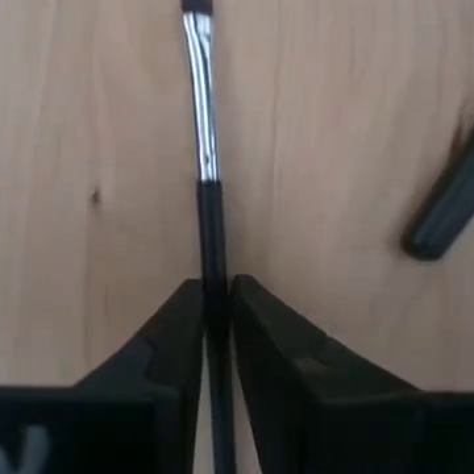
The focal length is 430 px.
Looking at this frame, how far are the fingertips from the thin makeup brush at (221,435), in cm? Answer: Approximately 3 cm.
